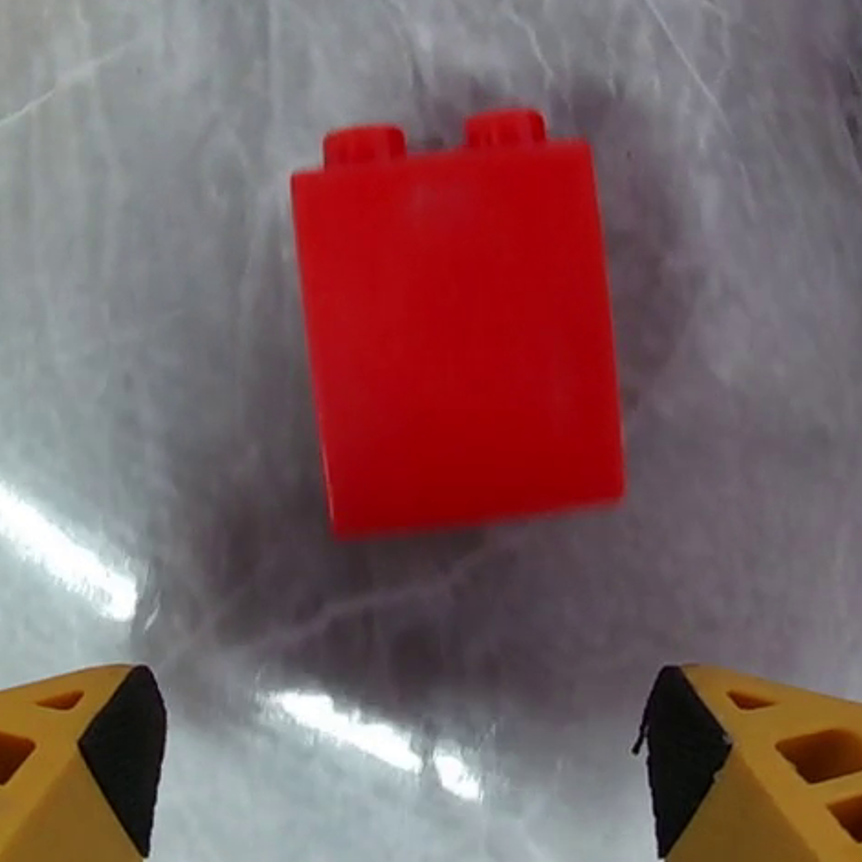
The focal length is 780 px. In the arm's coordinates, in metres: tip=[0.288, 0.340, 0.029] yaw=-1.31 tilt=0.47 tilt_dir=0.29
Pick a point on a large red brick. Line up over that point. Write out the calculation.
Large red brick: pixel (455, 334)
Going straight down, the gripper lands at: (415, 646)
Error right in the picture ≈ 0.004 m
Error up in the picture ≈ 0.047 m
Picture right, in the arm's axes = (cos(yaw), sin(yaw)) = (cos(-1.31), sin(-1.31)) = (0.258, -0.966)
Picture up, in the arm's axes = (-sin(yaw), cos(yaw)) = (0.966, 0.258)
Move = error right × picture right + error up × picture up = 0.004 × (0.258, -0.966) + 0.047 × (0.966, 0.258) = (0.046, 0.008) m
Goal = tip + move = (0.288, 0.340) + (0.046, 0.008) = (0.334, 0.348) m
Length of the move = √(0.046² + 0.008²) = 0.047 m
Lined up to begin with (within 0.02 m)? 0.047 ≥ 0.02, so no
